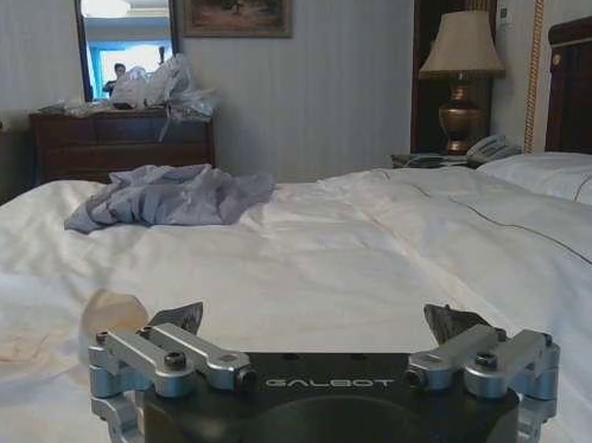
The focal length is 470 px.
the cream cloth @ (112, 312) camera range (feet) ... 1.5
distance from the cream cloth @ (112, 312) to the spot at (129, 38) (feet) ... 11.0
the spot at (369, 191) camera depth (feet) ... 4.4
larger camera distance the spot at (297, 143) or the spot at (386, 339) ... spot at (297, 143)
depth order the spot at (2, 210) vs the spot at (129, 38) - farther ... spot at (129, 38)
